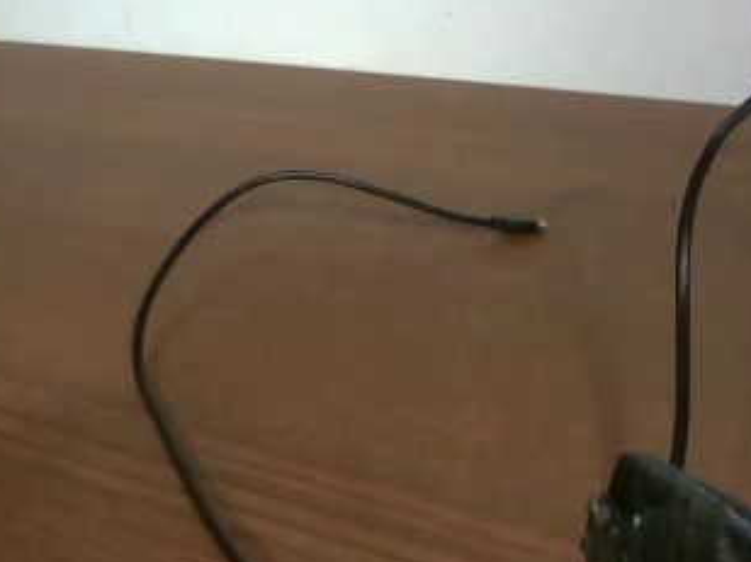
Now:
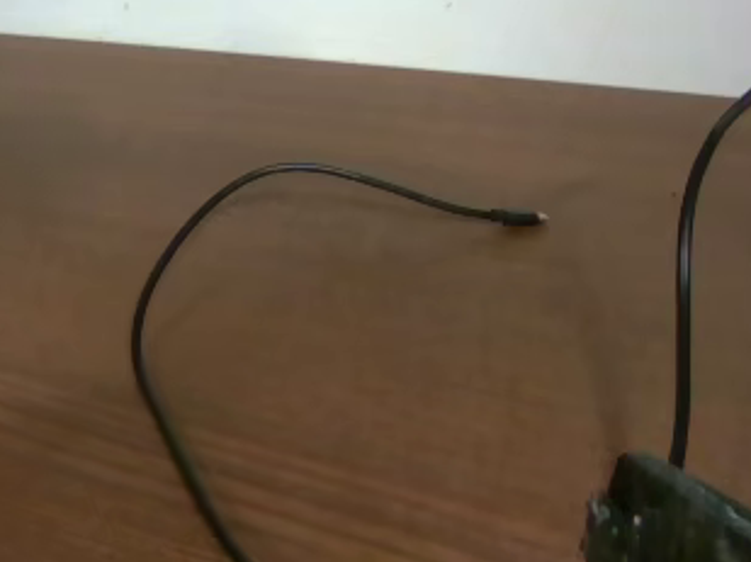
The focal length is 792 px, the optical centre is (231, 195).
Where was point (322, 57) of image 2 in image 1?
[322, 64]
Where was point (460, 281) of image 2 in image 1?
[460, 288]
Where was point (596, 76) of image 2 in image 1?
[596, 84]
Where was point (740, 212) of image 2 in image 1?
[739, 221]
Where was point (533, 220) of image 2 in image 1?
[533, 227]
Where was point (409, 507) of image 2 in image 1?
[409, 514]
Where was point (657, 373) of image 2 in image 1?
[656, 381]
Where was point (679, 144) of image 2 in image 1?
[678, 152]
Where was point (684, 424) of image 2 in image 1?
[683, 432]
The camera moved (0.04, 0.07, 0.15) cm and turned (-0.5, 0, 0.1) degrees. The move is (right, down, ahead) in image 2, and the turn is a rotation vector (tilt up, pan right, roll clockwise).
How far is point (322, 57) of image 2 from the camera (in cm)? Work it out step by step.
In image 1: (322, 64)
Lens distortion: small
Corrected for the turn = (322, 64) rotated by (0.5, 0, -0.1) degrees = (322, 57)
Shift in x = 322 - 322 = 0 px, too small to triangulate
Estimated depth ≈ 63.8 cm
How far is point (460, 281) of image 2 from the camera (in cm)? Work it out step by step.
In image 1: (460, 288)
Lens distortion: small
Corrected for the turn = (460, 288) rotated by (0.5, 0, -0.1) degrees = (460, 281)
Shift in x = 460 - 460 = 0 px, too small to triangulate
Estimated depth ≈ 38.8 cm
